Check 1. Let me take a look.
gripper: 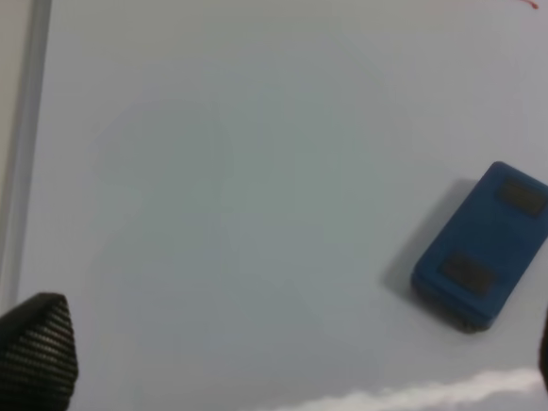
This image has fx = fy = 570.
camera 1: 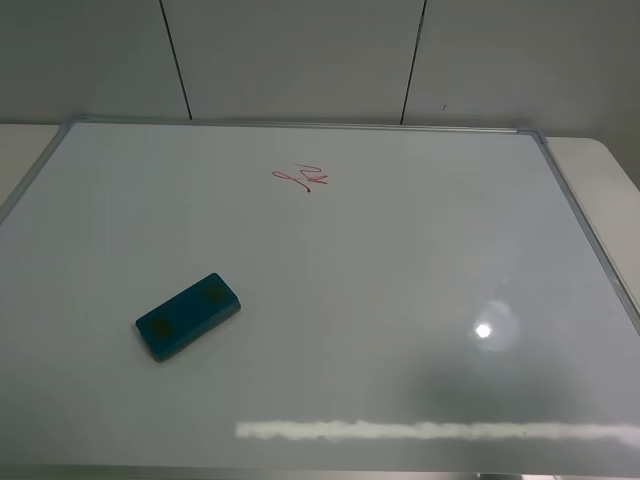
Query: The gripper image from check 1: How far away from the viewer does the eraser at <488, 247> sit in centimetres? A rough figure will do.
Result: 37 centimeters
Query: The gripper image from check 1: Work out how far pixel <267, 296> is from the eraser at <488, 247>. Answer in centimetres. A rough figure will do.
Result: 14 centimeters
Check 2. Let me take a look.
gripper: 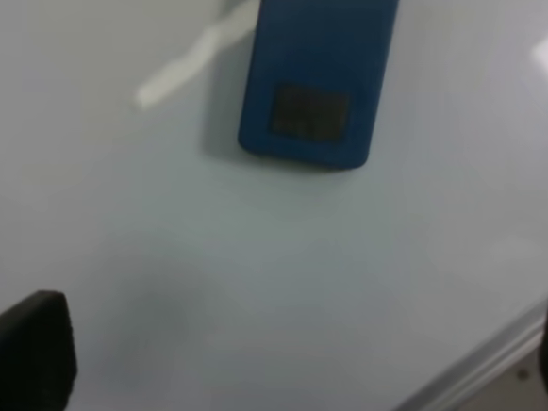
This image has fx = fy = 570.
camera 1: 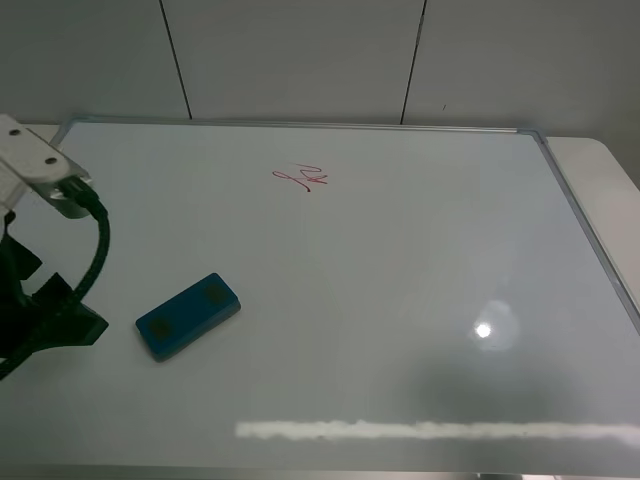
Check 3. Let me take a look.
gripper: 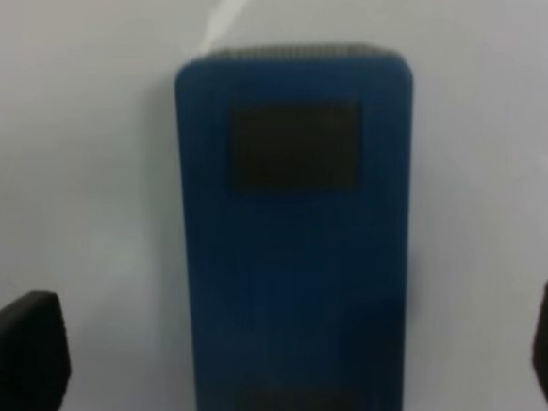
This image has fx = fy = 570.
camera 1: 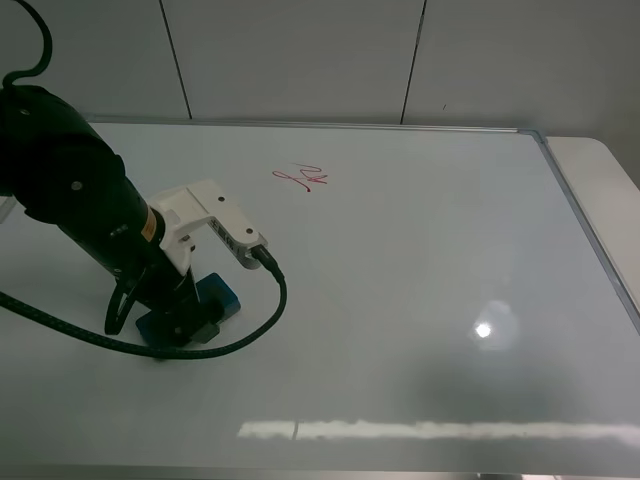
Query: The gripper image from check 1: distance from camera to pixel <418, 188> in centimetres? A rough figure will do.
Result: 42 centimeters
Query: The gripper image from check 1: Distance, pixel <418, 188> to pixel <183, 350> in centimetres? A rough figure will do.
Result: 20 centimeters
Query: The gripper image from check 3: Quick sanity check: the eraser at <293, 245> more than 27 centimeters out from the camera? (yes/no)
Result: No
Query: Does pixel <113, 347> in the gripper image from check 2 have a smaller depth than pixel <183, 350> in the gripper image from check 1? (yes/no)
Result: Yes
